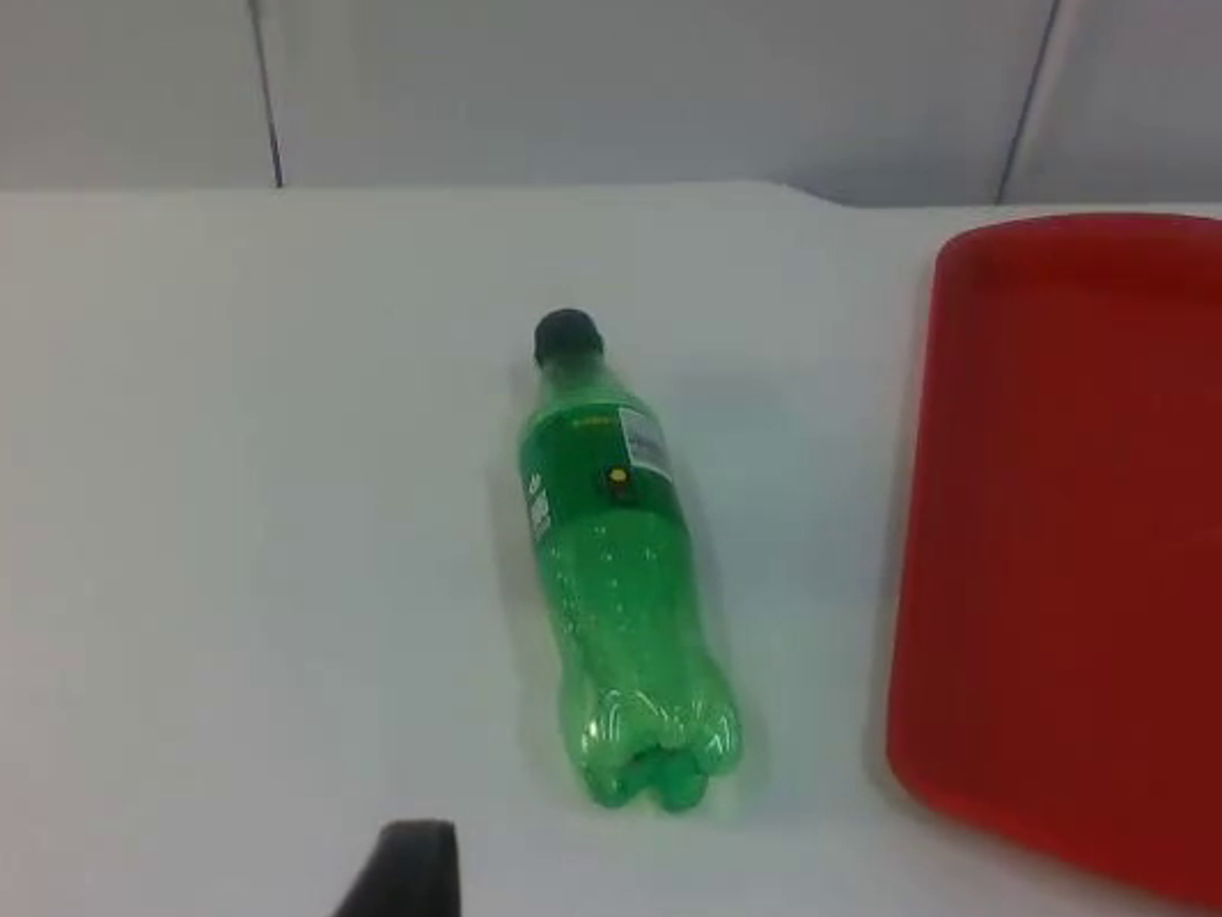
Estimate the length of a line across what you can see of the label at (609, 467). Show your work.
Physical size ≈ 5.8 cm
Endpoints: (521, 479), (669, 460)
Apparent size = √((669 − 521)² + (479 − 460)²) = 149 px
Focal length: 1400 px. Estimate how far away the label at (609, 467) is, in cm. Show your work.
Distance from the camera = focal length × physical size ÷ apparent size = 1400 × 5.8 ÷ 149 = 54.5 cm
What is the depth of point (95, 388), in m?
0.648
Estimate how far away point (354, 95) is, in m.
0.721
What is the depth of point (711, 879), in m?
0.475
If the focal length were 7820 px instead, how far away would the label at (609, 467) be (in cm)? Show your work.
Distance from the camera = focal length × physical size ÷ apparent size = 7820 × 5.8 ÷ 149 = 304.4 cm
